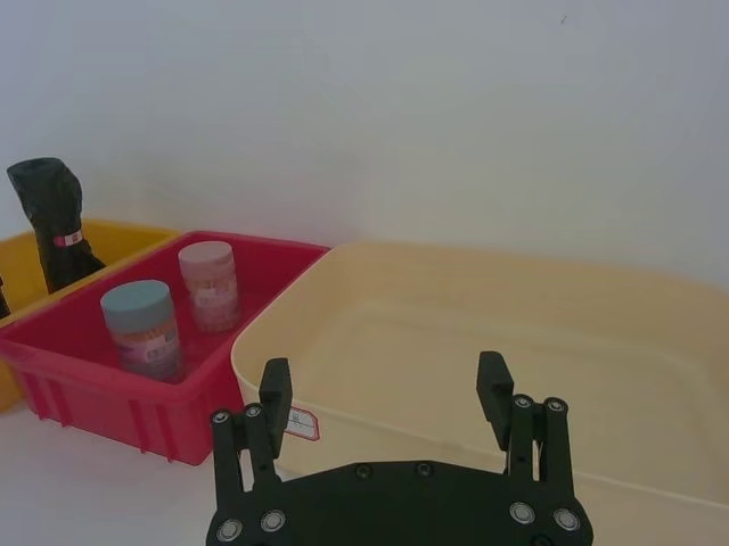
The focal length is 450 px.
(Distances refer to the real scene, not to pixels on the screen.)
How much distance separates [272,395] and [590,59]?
336mm

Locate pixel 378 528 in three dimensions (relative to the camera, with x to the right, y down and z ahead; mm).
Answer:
(3, 57, 99)

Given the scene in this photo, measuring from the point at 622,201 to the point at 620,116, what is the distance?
70 mm

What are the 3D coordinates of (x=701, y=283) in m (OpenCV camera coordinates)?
(0.278, 0.009, 0.368)

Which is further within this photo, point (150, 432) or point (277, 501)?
point (150, 432)

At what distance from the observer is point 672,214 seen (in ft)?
1.198

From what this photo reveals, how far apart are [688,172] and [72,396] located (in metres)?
0.488

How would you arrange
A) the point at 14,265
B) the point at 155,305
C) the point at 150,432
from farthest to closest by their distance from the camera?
the point at 14,265 → the point at 155,305 → the point at 150,432

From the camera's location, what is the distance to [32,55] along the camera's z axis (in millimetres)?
496

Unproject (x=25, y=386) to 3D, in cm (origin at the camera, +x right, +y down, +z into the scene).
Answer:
(-24.8, 8.3, 32.2)

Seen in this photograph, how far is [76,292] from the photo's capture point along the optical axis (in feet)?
1.230

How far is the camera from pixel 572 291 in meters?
0.412

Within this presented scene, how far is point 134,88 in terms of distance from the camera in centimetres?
48.0

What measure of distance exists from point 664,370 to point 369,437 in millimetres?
299

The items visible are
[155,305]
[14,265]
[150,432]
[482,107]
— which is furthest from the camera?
[14,265]

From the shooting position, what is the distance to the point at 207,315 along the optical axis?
430mm

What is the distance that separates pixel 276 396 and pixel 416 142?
0.313 metres

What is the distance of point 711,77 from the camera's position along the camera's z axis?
0.315 meters

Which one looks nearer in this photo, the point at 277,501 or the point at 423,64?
the point at 277,501

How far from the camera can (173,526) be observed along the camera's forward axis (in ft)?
0.885

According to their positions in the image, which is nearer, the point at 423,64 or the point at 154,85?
the point at 423,64

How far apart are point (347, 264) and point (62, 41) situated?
0.392 m

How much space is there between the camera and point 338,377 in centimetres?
39.2
